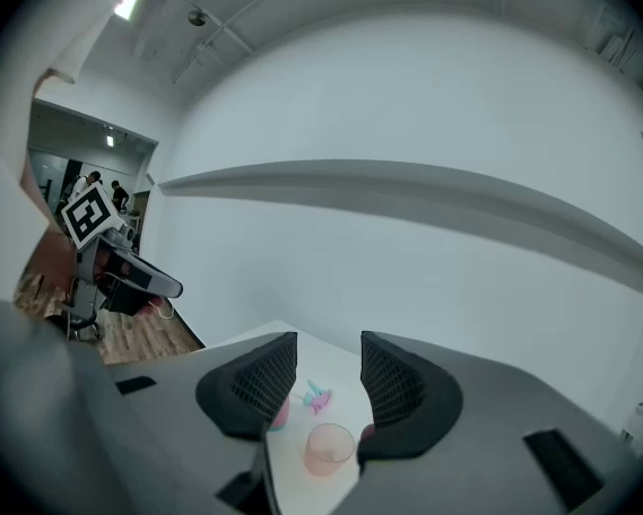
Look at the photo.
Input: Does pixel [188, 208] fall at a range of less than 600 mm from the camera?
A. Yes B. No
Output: B
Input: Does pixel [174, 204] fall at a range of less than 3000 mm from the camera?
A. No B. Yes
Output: B
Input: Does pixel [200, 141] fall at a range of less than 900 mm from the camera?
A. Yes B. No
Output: B
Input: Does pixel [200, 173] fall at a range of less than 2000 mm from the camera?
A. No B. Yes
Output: B
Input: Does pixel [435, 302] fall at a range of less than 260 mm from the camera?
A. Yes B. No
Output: B
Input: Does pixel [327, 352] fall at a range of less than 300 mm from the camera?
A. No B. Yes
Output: A
